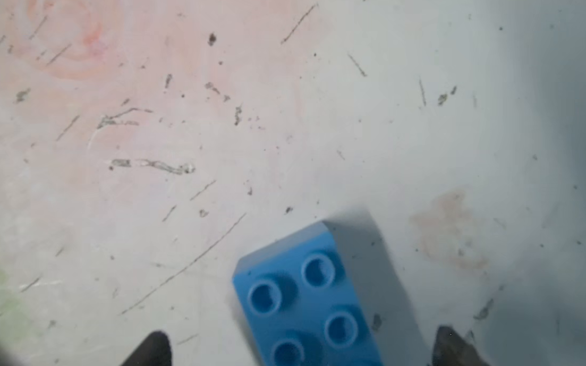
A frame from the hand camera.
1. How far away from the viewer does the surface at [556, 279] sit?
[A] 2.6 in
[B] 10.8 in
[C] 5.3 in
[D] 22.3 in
C
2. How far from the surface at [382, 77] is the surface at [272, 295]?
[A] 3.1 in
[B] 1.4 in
A
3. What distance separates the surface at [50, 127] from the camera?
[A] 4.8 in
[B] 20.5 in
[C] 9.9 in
A
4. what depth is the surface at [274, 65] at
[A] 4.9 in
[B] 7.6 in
A
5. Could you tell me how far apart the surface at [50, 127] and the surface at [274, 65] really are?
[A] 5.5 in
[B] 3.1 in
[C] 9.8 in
B
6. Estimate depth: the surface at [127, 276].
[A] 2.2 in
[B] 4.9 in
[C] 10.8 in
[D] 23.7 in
B
